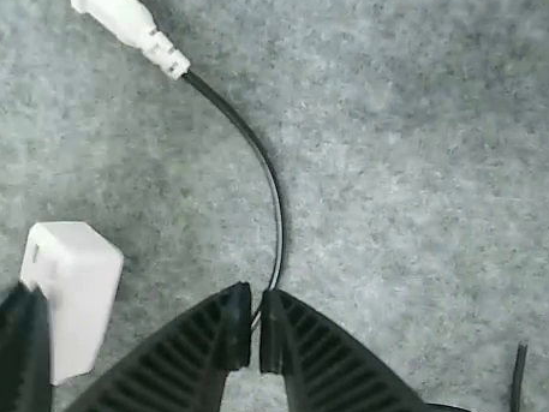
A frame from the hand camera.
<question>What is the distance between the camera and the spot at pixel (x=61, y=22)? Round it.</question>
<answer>7 inches.</answer>
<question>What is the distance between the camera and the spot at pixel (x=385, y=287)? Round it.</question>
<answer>8 inches.</answer>
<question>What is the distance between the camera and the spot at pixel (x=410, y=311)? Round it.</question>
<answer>8 inches.</answer>
